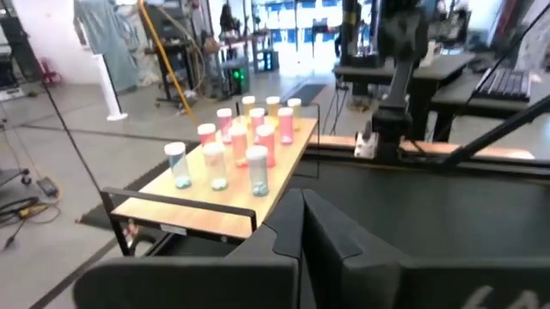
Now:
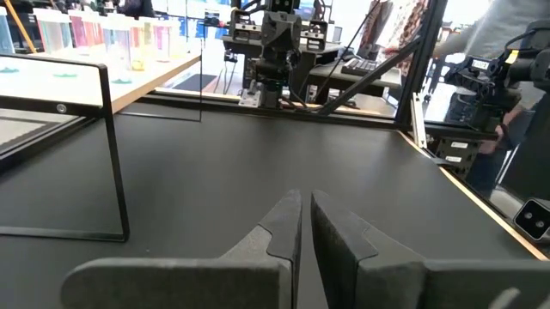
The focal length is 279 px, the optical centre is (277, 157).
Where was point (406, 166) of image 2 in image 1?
out of view
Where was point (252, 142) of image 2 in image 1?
[370, 207]
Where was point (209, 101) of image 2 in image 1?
[325, 151]
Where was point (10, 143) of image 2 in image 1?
hidden
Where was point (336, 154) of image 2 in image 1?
[469, 225]
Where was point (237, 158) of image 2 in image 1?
hidden
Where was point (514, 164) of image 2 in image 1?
out of view
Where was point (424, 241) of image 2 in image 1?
out of view
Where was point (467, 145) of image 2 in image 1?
out of view
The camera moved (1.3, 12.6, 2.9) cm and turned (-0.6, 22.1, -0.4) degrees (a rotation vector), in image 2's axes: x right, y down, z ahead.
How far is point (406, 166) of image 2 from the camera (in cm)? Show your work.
Match in image 1: out of view, so can't triangulate
Estimated depth ~ 55.4 cm
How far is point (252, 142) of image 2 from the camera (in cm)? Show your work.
Match in image 1: (370, 207)
Lens distortion: small
Without the rotation = (370, 207) rotated by (0.6, -22.1, 0.4) degrees = (259, 202)
Disparity in y = 202 - 142 = 60 px
Pixels from centre = 202 - 157 = 45 px
Depth = (focal length * move down - pixels from centre * move ahead) / disparity = (279 * 12.6 - 45 * 2.9) / 60 = (3515.4 - 130.5) / 60 = 3384.9 / 60 = 56.4 cm
